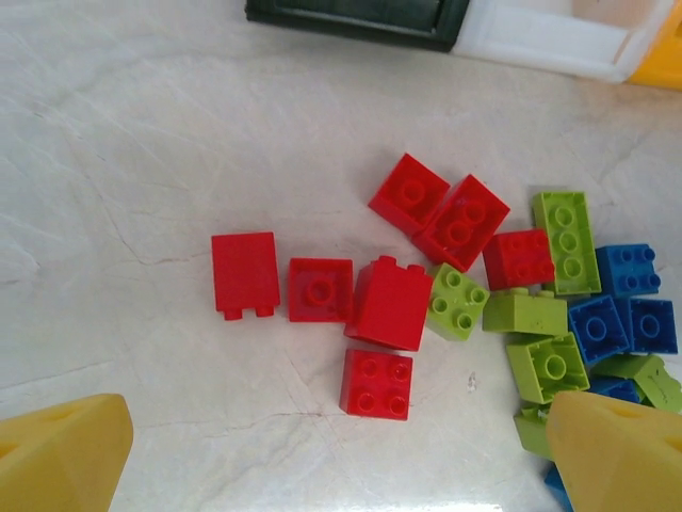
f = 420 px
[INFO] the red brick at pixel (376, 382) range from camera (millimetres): 208
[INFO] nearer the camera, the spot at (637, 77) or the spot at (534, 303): spot at (534, 303)
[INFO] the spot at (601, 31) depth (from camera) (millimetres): 248
